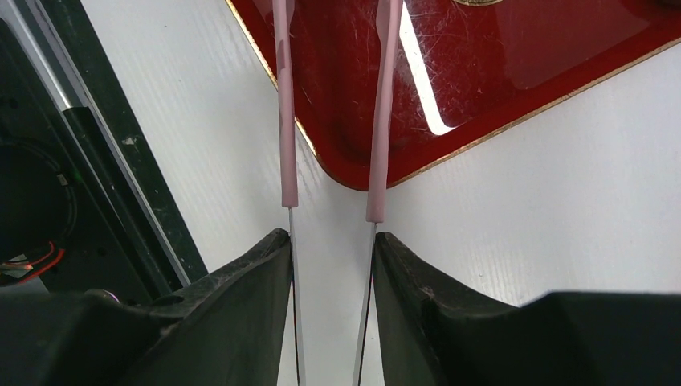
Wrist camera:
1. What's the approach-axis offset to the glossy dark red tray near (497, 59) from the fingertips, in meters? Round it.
0.08
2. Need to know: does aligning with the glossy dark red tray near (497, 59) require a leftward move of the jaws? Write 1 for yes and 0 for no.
0
